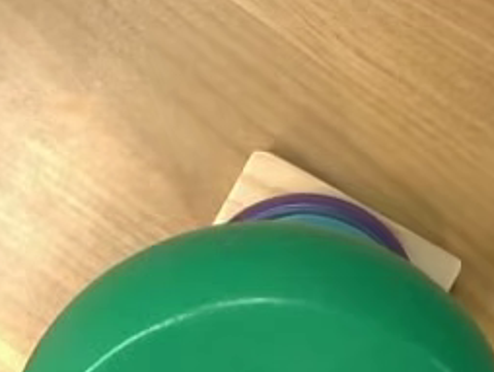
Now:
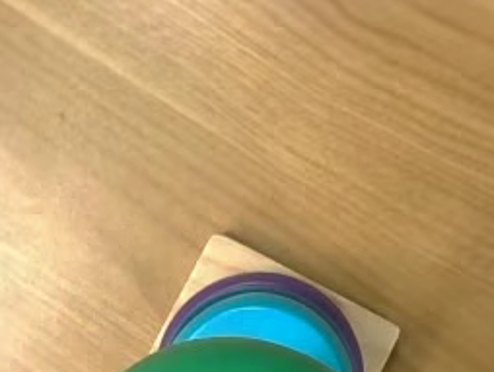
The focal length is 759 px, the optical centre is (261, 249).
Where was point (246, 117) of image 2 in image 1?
[311, 14]
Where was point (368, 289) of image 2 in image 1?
[436, 215]
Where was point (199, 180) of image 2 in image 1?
[255, 82]
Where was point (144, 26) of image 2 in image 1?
out of view
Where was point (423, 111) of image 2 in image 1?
out of view
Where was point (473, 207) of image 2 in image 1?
out of view
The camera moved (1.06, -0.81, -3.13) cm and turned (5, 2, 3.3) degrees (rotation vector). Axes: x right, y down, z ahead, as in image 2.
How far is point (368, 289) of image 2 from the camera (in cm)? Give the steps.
Match in image 1: (436, 215)
Lens distortion: small
Corrected for the turn = (436, 215) rotated by (-5, -2, -3.3) degrees = (408, 272)
Disparity in x = 408 - 368 = 40 px
Pixels from centre = 408 - 261 = 147 px
Depth = (focal length * move right - pixels from centre * move ahead) / disparity = (759 * 1.06 - 147 * (-3.13)) / 40 = (804.54 - (-460.11)) / 40 = 1264.65 / 40 = 31.6 cm
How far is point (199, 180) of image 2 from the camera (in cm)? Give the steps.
Match in image 1: (255, 82)
Lens distortion: small
Corrected for the turn = (255, 82) rotated by (-5, -2, -3.3) degrees = (221, 151)
Disparity in y = 151 - 180 = -29 px
Pixels from centre = 151 - 249 = -98 px
Depth = (focal length * move down - pixels from centre * move ahead) / disparity = (759 * (-0.81) - (-98) * (-3.13)) / (-29) = (-614.79 - 306.74) / (-29) = -921.53 / (-29) = 31.8 cm
